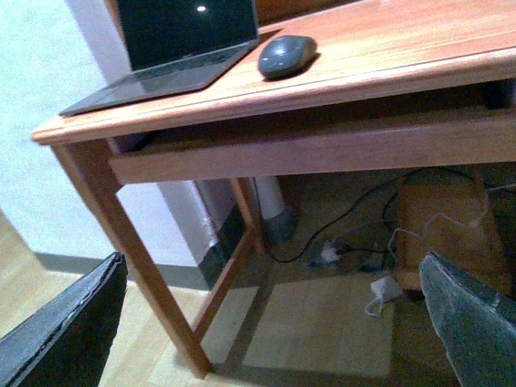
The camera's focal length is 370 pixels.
Quick check: fingertips to the domed oval mouse, along the approach axis, how far? Measure in millimetres. Answer: 329 mm
Could you tell me how far to the left or right the domed oval mouse is from the fingers? Measure in millimetres. Answer: right: 39 mm
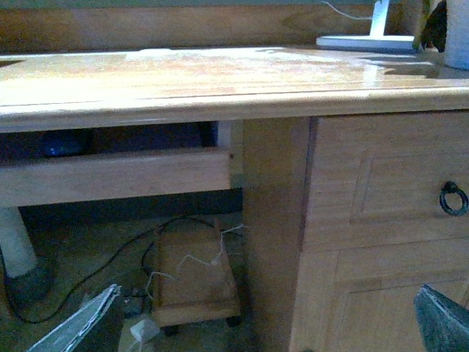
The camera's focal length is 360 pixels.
Quick check: fingertips to the drawer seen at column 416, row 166, along the approach axis, how far? Measure in millimetres. Answer: 349 mm
Could you tell me how far to the left or right the drawer is from the fingers? Measure in millimetres. Answer: right: 218 mm
